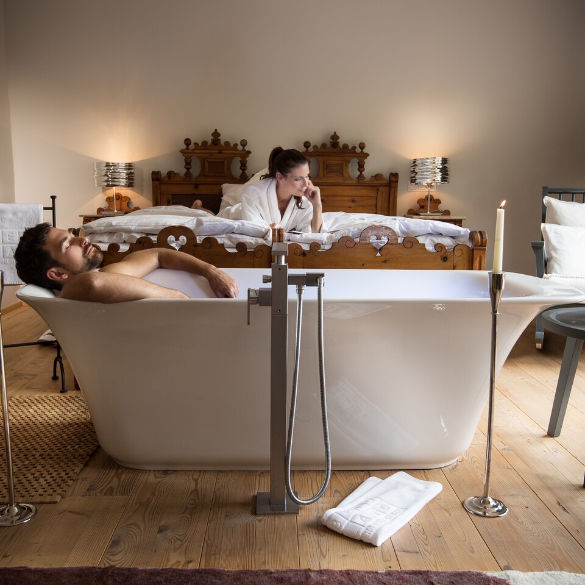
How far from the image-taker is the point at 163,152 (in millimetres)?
4660

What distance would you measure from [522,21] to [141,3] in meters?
3.00

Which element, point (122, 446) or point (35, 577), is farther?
point (122, 446)

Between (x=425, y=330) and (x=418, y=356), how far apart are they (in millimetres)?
82

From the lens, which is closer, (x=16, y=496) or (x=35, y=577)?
(x=35, y=577)

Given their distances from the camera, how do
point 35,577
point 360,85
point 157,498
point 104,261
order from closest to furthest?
1. point 35,577
2. point 157,498
3. point 104,261
4. point 360,85

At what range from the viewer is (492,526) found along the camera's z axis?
1497 millimetres

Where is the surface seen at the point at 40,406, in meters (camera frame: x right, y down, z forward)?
(-1.02, 0.46, 2.33)

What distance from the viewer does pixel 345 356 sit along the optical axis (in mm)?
1663

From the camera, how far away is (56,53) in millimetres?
4516

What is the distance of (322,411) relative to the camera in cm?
152

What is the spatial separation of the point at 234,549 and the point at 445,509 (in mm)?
590

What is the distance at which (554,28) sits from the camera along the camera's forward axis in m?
4.57

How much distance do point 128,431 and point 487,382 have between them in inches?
43.0

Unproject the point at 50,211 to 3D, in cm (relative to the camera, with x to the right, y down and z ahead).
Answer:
(-194, -65, 463)

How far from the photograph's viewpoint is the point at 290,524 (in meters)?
1.50

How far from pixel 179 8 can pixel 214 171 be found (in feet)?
4.19

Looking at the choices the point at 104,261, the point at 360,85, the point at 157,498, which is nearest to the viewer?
the point at 157,498

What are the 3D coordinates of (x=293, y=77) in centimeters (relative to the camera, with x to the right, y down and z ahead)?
(1, -172, 459)

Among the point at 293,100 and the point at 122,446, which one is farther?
the point at 293,100

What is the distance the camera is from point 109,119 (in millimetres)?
4609

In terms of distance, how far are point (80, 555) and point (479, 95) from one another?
14.6 feet

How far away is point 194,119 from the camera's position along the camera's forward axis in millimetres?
4629
